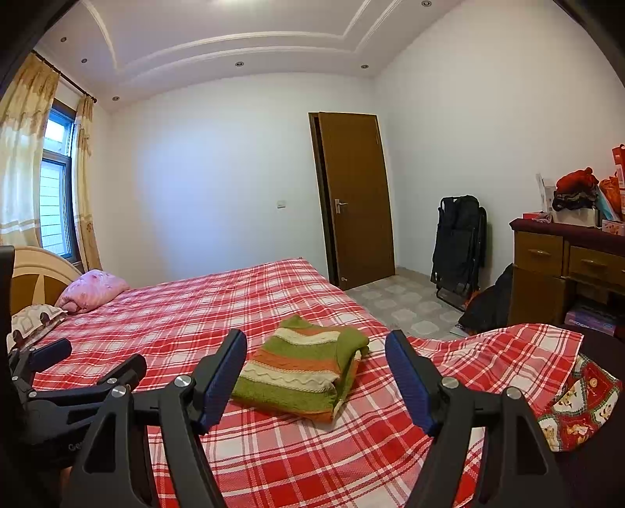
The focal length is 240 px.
(1) Where along the depth axis is the black bag located at (488, 305), counting from the camera in m?
Solution: 1.25
(2) Report the depth value at the surface at (145, 185). Measure in m.
Solution: 1.97
(3) Are the camera and the folded black chair located at (461, 250) separated by more than 1.3 meters? Write 1 for yes and 0 for no.
Solution: 1
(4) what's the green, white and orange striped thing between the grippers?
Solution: It's a folded knitted item, like a sweater or small blanket.
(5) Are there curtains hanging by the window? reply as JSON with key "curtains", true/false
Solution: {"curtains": true}
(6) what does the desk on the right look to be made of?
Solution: It looks like it's made of wood.
